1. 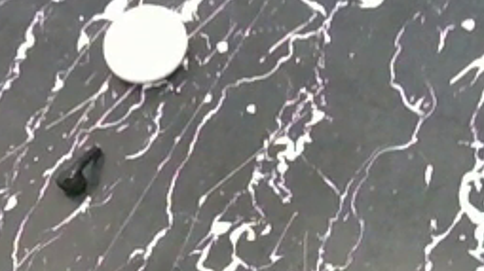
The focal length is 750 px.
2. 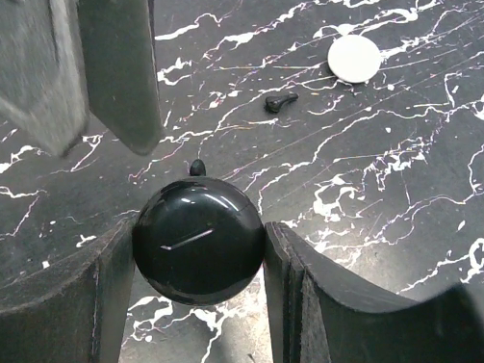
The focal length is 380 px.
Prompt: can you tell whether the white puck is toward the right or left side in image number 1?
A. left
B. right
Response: A.

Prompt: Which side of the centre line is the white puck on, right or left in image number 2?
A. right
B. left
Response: A.

